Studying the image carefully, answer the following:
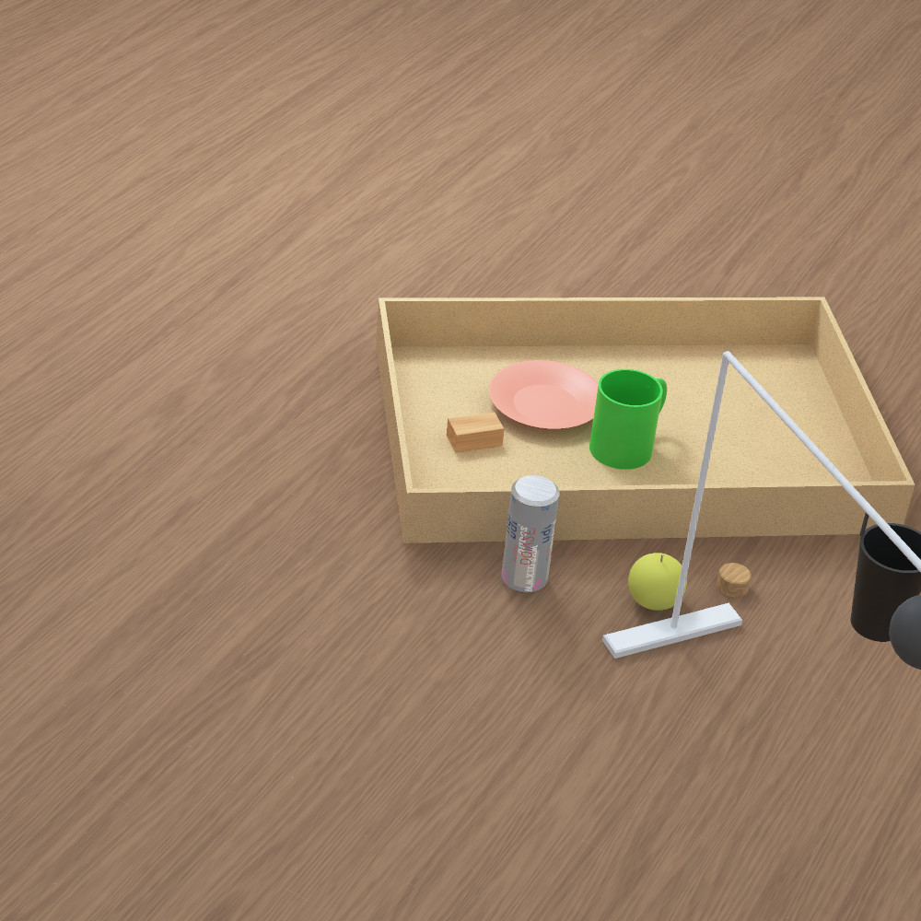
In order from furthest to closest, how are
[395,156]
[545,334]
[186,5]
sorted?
[186,5] → [395,156] → [545,334]

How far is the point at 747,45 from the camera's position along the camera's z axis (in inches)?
129.45

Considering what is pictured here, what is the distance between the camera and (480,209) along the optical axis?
9.112ft

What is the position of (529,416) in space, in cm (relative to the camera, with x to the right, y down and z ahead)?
(8.7, -5.5, 236.8)

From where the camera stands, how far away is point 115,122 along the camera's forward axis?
9.534ft

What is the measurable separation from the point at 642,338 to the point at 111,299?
0.714 metres

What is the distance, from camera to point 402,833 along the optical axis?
182.7 cm

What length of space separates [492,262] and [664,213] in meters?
0.310

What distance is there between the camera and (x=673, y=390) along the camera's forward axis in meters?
2.442

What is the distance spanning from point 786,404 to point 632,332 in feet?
0.751

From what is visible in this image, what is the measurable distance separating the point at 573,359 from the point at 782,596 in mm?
496

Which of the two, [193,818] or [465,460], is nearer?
[193,818]

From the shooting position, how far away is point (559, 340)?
249.9cm

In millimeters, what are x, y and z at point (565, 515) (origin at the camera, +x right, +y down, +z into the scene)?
(121, 63, 2170)

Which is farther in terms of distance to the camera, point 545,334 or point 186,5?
point 186,5

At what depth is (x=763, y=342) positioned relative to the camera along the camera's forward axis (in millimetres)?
2540

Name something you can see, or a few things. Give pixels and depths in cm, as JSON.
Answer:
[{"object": "mug", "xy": [626, 418], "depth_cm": 225.6}, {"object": "cylinder", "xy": [733, 579], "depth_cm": 212.5}]

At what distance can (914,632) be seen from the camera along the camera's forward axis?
159.8 centimetres
